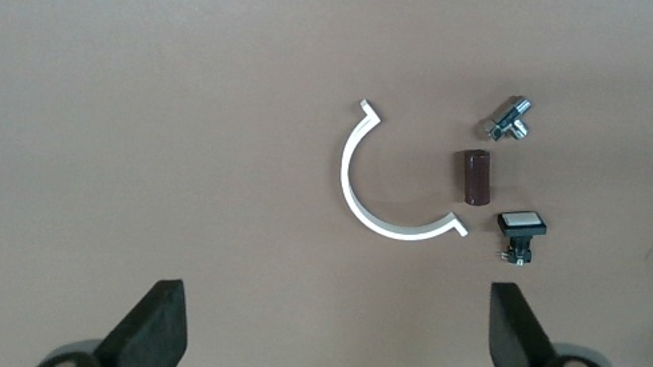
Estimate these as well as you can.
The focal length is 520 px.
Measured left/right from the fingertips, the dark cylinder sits 0.132 metres to the right.
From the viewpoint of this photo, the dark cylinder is 0.592 metres away.
